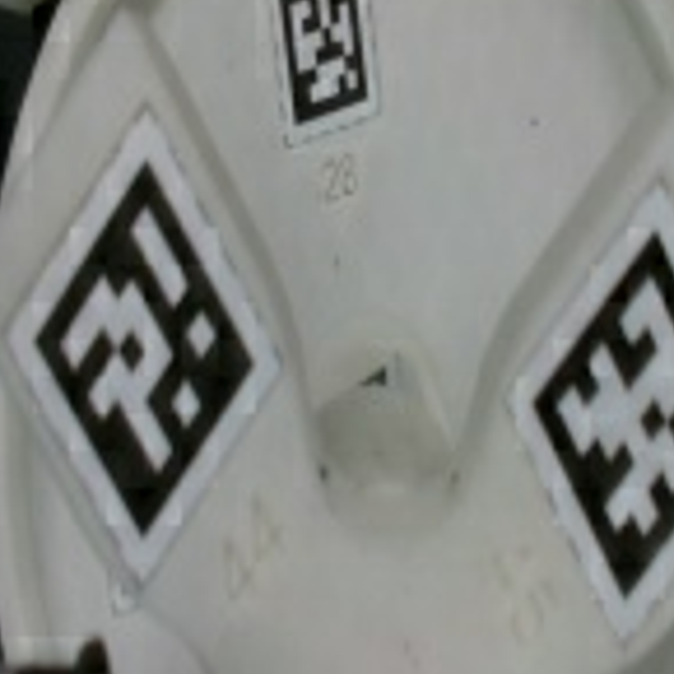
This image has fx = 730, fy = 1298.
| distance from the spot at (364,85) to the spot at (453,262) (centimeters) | 3.6 |
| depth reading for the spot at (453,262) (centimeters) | 20.1 |
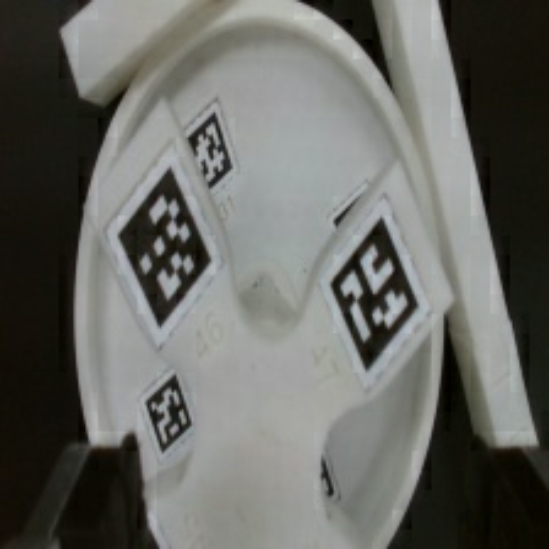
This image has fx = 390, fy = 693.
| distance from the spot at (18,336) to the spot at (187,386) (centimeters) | 16.5 |
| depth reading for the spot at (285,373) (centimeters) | 12.0 |
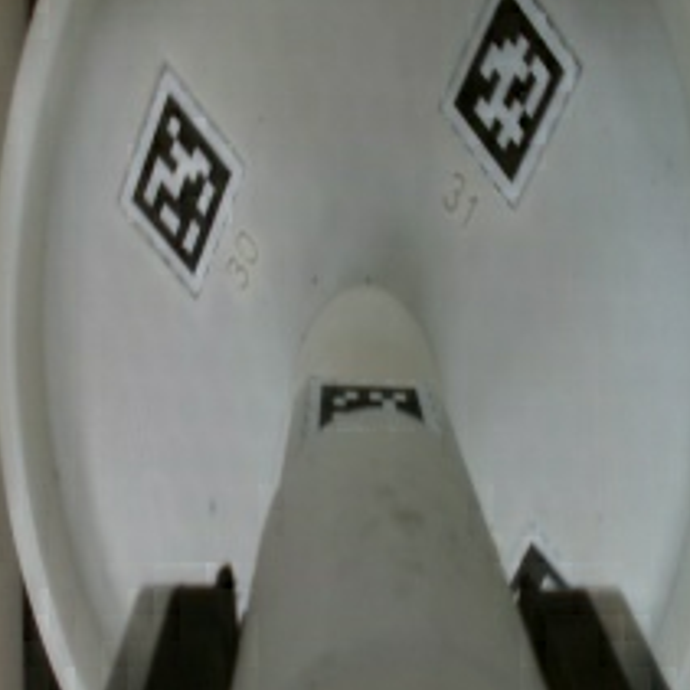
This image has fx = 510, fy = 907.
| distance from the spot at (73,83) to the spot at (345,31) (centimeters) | 7.2 |
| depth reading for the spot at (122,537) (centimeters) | 16.1 |
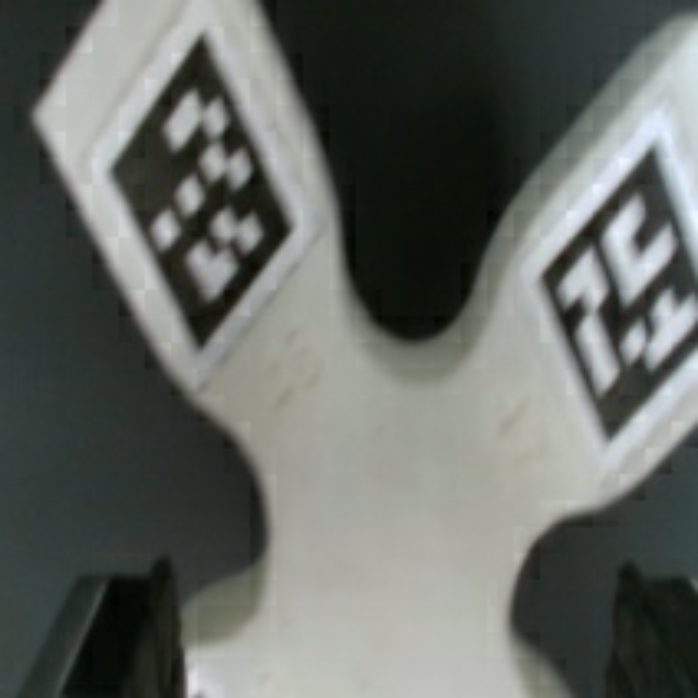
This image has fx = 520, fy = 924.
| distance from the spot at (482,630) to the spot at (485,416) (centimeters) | 2.2 |
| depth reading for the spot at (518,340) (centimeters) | 7.8 |
